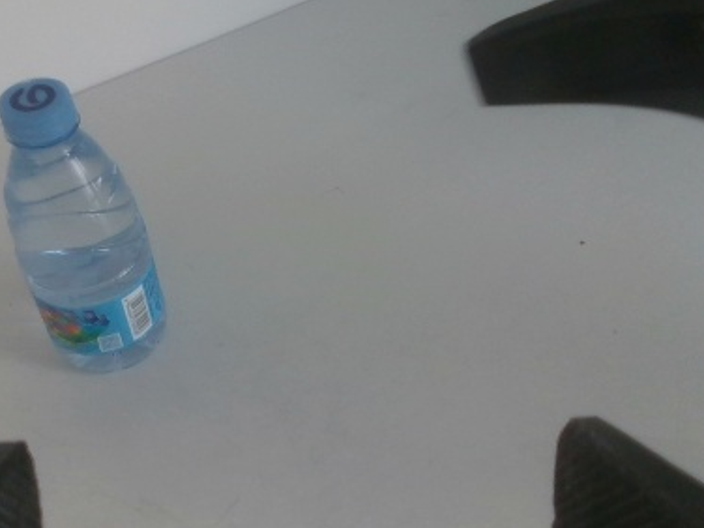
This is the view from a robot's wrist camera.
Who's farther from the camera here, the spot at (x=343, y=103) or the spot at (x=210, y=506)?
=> the spot at (x=343, y=103)
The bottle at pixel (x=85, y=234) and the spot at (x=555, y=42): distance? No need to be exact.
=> 24 centimeters
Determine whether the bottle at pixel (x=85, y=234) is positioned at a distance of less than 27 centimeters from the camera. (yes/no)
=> no
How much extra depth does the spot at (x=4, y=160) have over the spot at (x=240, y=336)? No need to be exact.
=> 11 centimeters
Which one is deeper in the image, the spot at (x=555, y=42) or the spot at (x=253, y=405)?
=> the spot at (x=253, y=405)
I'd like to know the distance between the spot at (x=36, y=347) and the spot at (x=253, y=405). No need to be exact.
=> 13 centimeters
